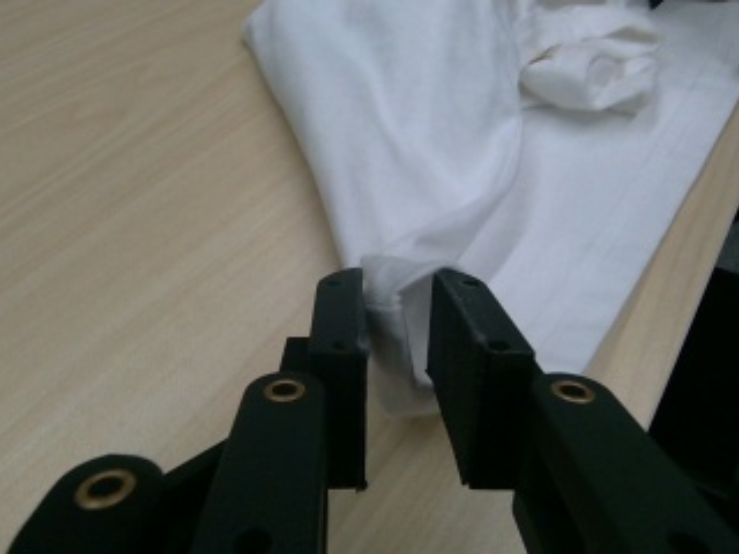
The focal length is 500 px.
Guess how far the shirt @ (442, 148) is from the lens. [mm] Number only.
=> 193
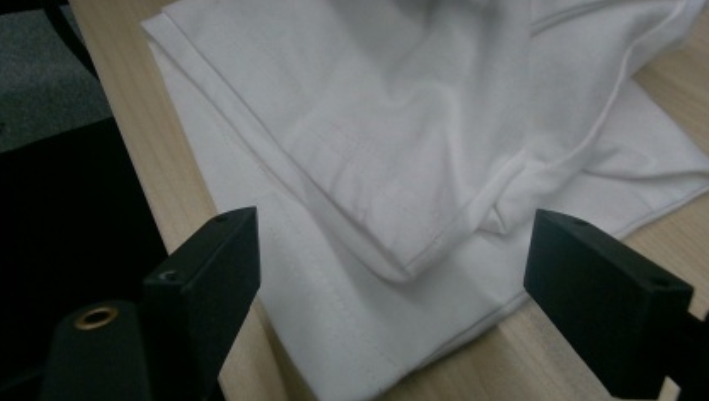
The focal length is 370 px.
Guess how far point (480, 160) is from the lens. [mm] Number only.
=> 134
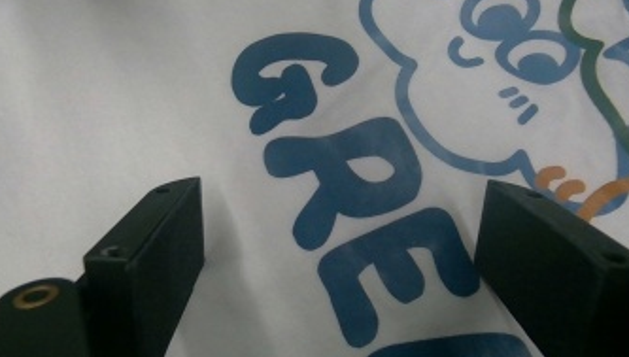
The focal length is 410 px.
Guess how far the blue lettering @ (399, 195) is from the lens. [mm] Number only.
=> 110
